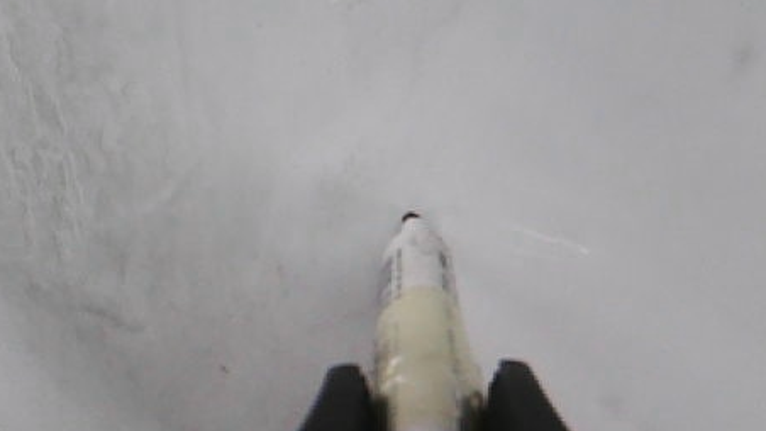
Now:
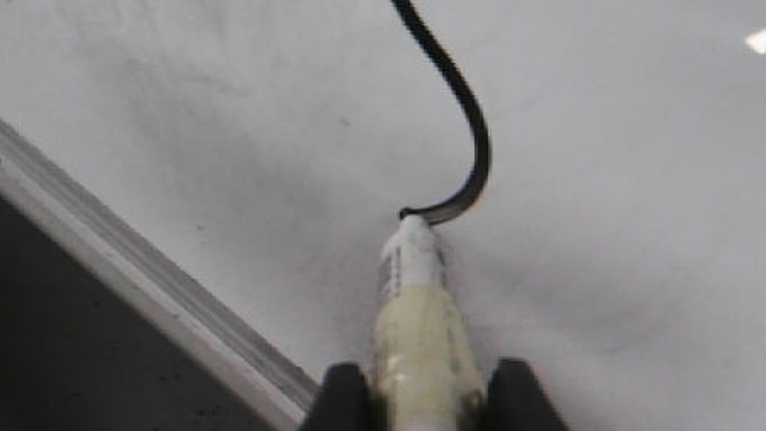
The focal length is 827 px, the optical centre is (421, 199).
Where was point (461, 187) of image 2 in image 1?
out of view
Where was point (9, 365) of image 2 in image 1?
out of view
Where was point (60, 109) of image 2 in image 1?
out of view
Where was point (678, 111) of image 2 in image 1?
hidden
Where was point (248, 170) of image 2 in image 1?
[128, 401]
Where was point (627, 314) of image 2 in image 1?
out of view
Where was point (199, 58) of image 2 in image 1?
[98, 292]
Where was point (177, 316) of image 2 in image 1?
out of view
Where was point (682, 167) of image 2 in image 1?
out of view
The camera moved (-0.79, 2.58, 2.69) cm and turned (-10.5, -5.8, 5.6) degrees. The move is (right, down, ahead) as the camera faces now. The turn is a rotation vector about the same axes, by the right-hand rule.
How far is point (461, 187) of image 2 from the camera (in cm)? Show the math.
Same point in image 1: out of view, so can't triangulate
Depth ~ 18.8 cm
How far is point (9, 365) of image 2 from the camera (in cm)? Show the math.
Same point in image 1: out of view, so can't triangulate
Depth ~ 92.5 cm
